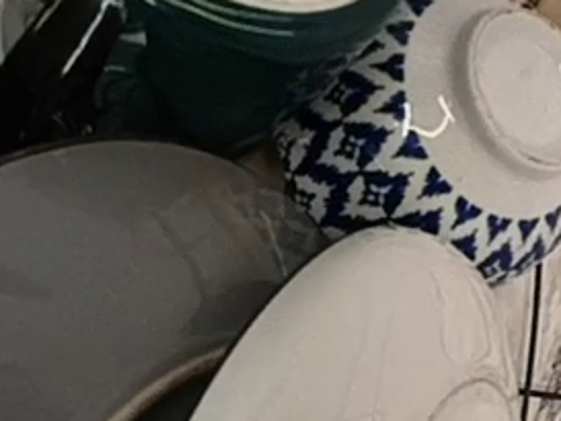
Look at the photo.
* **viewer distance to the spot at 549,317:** 28.3 cm
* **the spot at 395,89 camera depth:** 19.2 cm
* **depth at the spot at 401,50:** 19.4 cm
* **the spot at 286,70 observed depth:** 13.5 cm
